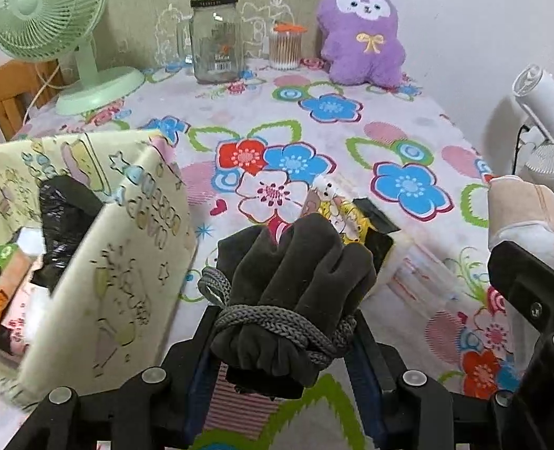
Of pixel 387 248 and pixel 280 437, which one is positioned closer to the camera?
pixel 280 437

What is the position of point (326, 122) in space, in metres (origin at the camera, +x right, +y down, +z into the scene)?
(0.059, -0.124, 0.373)

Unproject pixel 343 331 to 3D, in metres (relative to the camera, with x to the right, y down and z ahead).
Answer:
(0.021, 0.033, 0.096)

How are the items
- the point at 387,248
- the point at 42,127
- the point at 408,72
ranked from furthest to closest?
the point at 408,72 → the point at 42,127 → the point at 387,248

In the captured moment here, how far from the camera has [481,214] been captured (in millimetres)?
262

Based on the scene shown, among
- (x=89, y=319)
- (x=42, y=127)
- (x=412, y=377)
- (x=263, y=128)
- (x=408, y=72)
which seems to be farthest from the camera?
(x=408, y=72)

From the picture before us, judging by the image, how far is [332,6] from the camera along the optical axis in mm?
430

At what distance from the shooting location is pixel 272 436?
145mm

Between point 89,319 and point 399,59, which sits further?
point 399,59

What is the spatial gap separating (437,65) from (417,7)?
0.452 feet

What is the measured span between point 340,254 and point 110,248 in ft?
0.295

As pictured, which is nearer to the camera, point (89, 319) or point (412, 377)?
point (412, 377)

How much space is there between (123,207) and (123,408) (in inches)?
3.58

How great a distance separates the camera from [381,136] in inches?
13.83

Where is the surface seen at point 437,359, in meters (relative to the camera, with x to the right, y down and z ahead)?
(0.099, 0.083, 0.171)

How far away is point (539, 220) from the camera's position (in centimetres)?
9.7

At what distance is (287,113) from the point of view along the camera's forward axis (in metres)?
0.388

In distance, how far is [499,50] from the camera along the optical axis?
52.0 cm

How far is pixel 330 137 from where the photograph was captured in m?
0.346

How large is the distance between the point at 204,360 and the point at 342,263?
5.2 centimetres

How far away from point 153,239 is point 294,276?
0.302 ft

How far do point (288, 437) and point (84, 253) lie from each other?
0.134m

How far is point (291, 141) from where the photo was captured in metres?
0.339
